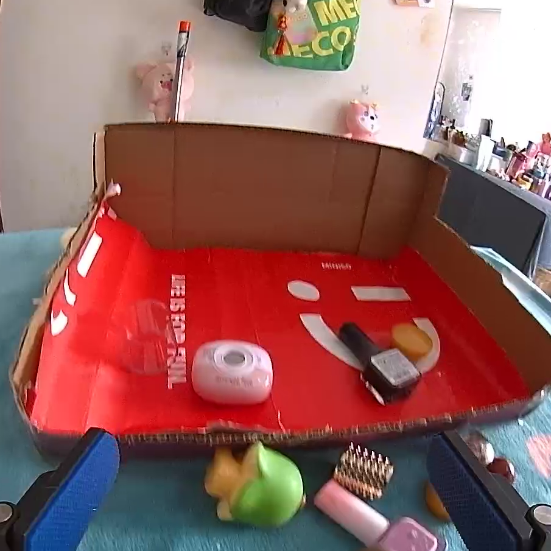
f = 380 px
To list the green toy ahead of the amber cap at pixel (414, 340) when naming things across the image from one edge to the other, which edge, right or left, do you begin at?
a: right b: left
Answer: b
After a pan to centre the studded cap at pixel (363, 470) that stops halfway, on which side of centre does the studded cap at pixel (363, 470) remain, left or right?
a: left b: right
Answer: b
For the green toy to have a larger x coordinate than the amber cap at pixel (414, 340), which way must the x-axis increase across the image: right or left?
a: right b: left
Answer: b
Were the photo reflected across its horizontal midline, where would the studded cap at pixel (363, 470) end up, left or right?
a: left b: right
Answer: b
Suppose the pink polish bottle at pixel (386, 531) gets nudged to the left in the picture; would it end up more centred?
a: yes b: no
Answer: a
Someone says the green toy is farther from the camera than the amber cap at pixel (414, 340). Are they right?
a: yes b: no
Answer: b
